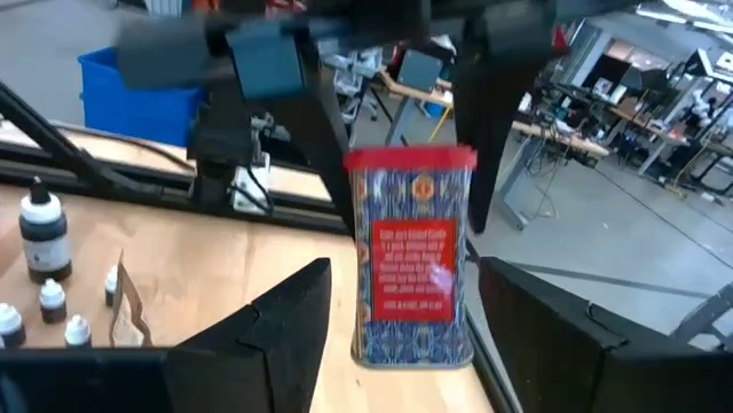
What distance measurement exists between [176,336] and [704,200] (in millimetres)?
7465

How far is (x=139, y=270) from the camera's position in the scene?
0.430m

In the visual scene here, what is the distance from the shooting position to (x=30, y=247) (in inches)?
13.76

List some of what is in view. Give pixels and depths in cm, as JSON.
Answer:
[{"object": "tin", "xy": [409, 252], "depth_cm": 12.7}]

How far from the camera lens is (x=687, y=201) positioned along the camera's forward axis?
5.304 metres

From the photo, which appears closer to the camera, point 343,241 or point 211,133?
point 211,133

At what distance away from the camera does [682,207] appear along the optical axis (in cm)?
500.0

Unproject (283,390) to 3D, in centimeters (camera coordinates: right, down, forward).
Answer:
(-1.5, 3.3, 6.6)

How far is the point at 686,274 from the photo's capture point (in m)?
3.227

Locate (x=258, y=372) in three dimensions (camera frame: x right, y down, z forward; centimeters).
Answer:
(-1.6, 2.5, 5.5)

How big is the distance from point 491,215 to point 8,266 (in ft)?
9.427

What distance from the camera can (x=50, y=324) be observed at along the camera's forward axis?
0.349m

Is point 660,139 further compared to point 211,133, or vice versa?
point 660,139

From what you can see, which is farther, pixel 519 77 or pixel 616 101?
pixel 616 101

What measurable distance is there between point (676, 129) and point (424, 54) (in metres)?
5.074

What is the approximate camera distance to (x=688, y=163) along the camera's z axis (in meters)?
5.278

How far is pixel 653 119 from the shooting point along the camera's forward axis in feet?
16.836

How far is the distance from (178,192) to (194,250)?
0.364 feet
